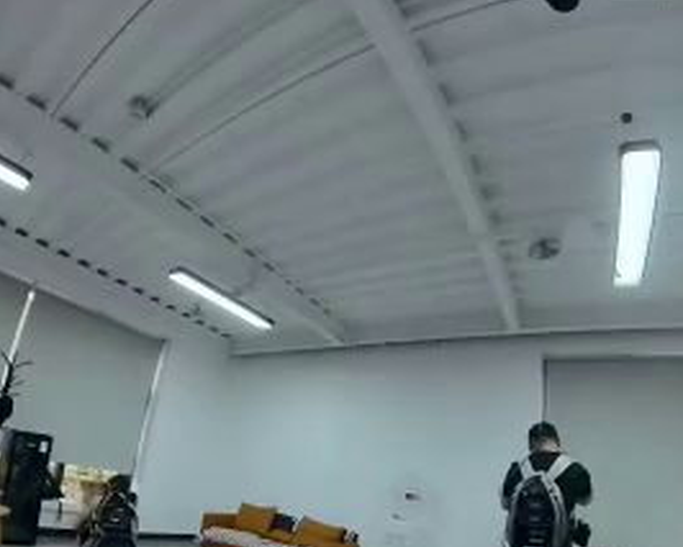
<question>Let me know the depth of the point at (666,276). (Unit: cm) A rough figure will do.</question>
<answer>272 cm.</answer>
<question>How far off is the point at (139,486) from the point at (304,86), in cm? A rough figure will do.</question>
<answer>440 cm.</answer>
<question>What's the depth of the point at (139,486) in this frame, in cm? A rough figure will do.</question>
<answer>377 cm.</answer>
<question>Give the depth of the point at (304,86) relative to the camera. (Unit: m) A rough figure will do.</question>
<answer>2.02 m.</answer>
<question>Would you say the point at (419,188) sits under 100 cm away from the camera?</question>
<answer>No.</answer>
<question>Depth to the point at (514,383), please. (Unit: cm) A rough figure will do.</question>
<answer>345 cm.</answer>
